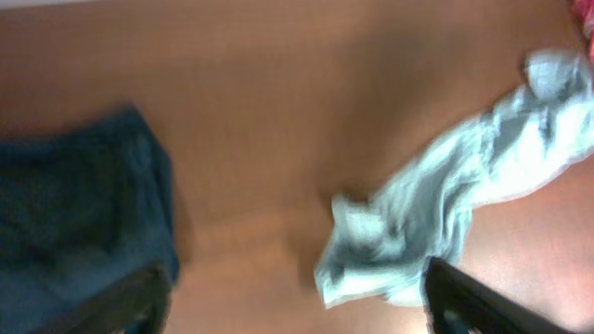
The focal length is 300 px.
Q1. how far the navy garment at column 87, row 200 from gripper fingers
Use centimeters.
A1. I estimate 38.4 cm.

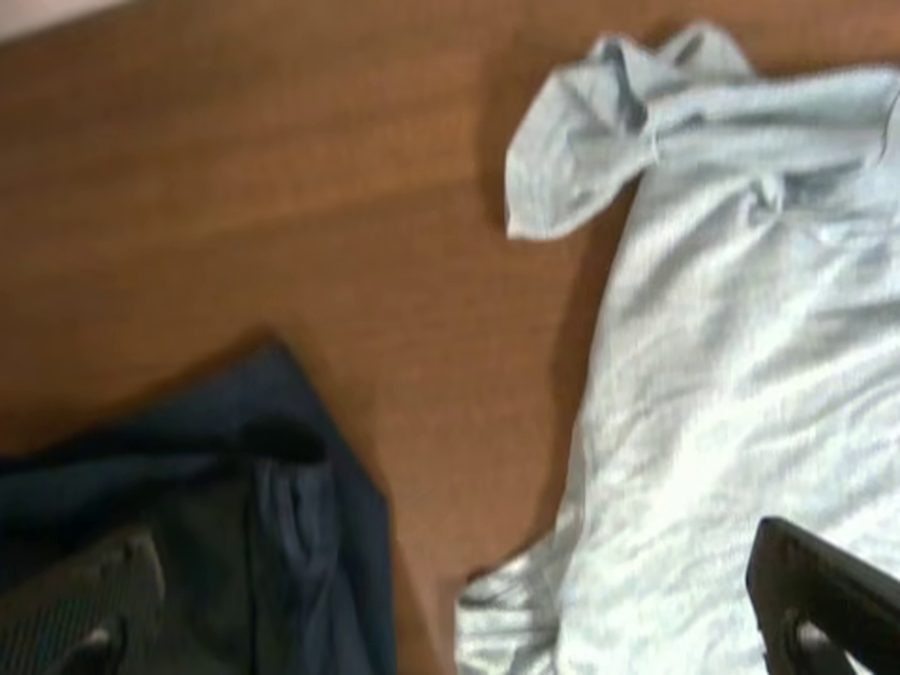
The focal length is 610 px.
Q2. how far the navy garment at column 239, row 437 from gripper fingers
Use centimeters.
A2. I estimate 26.7 cm.

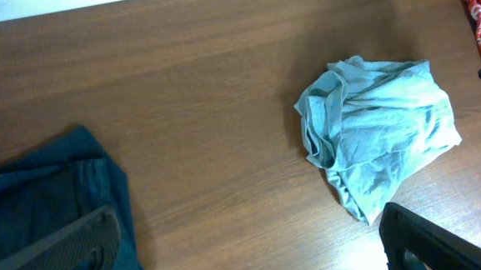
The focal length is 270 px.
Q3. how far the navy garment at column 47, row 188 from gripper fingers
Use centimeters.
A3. I estimate 41.0 cm.

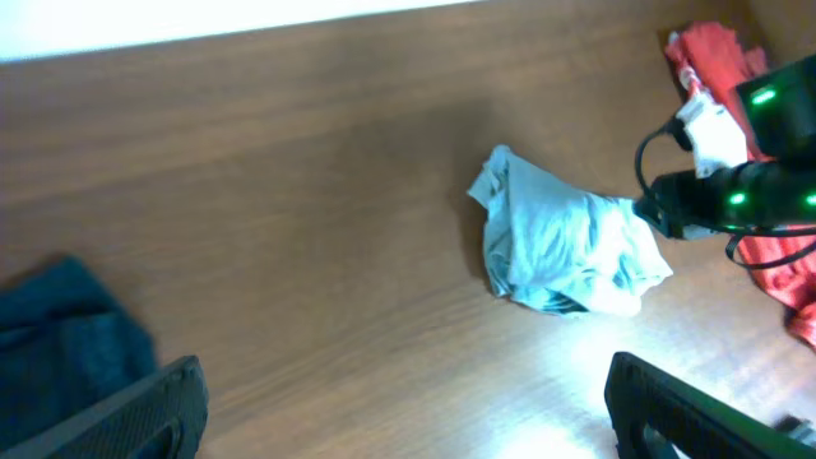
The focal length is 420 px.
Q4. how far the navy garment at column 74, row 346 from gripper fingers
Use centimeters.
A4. I estimate 38.7 cm.

